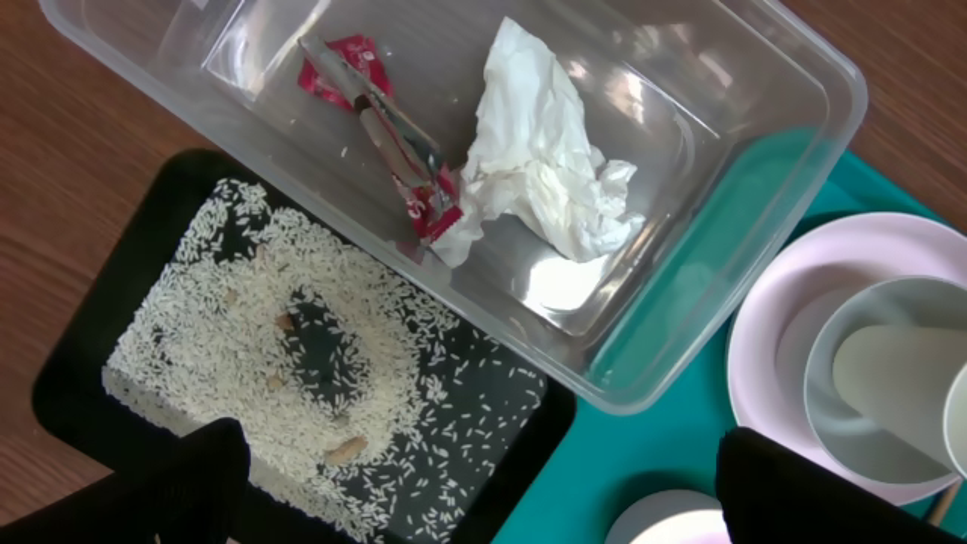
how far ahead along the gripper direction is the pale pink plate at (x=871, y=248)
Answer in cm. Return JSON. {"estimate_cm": 21.5}
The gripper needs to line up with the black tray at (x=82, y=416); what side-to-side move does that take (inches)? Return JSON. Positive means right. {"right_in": -10.2}
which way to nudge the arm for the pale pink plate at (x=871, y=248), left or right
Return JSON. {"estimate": "right"}
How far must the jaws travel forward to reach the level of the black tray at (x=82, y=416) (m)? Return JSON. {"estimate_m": 0.168}
